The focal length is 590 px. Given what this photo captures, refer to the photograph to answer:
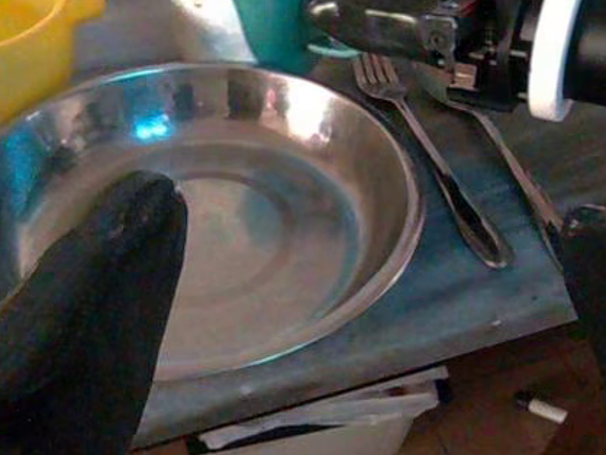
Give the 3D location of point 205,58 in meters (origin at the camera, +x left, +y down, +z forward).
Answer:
(0.045, -0.078, 0.266)

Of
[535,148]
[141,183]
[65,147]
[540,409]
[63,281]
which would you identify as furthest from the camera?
[540,409]

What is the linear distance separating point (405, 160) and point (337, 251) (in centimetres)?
4.2

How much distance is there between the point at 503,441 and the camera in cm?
91.0

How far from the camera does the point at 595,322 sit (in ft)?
0.286

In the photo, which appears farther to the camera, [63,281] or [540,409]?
[540,409]

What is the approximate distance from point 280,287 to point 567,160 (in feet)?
0.496

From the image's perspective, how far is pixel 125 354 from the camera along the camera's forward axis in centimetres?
7.7

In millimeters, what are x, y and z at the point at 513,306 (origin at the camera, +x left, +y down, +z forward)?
(-74, 27, 204)

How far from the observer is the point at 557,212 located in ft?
0.777

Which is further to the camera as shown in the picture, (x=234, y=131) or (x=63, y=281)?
(x=234, y=131)

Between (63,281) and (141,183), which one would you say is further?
(141,183)

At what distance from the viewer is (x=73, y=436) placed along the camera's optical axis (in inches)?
2.59

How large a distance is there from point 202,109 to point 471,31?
0.120 metres

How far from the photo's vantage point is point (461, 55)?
19.4 centimetres

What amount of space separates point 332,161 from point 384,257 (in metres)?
0.062

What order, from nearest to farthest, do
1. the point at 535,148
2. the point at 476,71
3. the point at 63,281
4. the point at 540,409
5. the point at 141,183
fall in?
the point at 63,281 < the point at 141,183 < the point at 476,71 < the point at 535,148 < the point at 540,409

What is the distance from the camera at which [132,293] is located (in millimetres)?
77

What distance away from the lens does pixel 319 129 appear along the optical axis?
9.55 inches

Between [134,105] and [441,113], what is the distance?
14.4 cm

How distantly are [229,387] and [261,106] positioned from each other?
0.402ft

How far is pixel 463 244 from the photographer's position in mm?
224

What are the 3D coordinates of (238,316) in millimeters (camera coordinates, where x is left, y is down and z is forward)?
(21, 29, 197)
